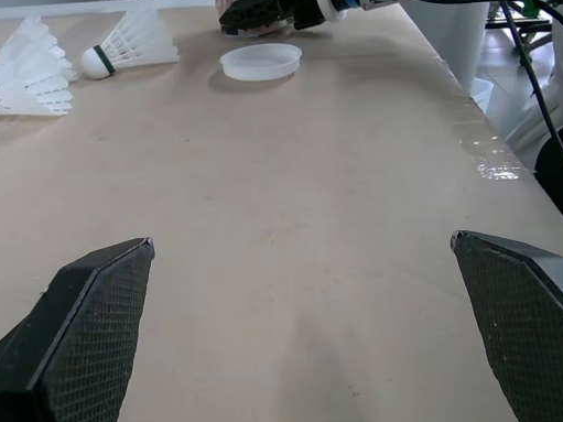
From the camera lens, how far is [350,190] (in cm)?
22.3

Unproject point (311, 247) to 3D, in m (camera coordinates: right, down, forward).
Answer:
(0.013, 0.016, 0.189)

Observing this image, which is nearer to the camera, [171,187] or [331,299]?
[331,299]

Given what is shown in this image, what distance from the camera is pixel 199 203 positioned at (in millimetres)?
222

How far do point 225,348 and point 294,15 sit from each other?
14.88 inches

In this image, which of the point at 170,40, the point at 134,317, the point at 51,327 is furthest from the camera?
the point at 170,40

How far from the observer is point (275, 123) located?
291 mm

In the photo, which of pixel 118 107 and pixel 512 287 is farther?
pixel 118 107

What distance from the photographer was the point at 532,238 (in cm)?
18.6

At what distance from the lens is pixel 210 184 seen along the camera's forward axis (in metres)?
0.235

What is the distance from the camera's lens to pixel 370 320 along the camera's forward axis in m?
0.155

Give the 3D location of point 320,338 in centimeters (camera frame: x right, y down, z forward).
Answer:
(1.3, 4.5, 15.0)

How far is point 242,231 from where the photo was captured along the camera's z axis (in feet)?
0.659

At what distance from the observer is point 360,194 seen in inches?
8.62

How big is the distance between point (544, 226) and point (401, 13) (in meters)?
0.396

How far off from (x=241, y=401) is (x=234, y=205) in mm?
106

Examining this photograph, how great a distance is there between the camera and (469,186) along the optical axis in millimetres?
221

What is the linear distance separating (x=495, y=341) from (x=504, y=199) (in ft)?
0.476

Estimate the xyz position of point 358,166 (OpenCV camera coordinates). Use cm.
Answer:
(4.3, -2.4, 24.1)

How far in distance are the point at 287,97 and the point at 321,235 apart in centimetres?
16.1

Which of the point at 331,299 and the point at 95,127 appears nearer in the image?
the point at 331,299

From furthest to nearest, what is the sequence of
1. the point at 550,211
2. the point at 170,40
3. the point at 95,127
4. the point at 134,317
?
the point at 170,40, the point at 95,127, the point at 550,211, the point at 134,317

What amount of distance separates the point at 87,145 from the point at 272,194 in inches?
5.51
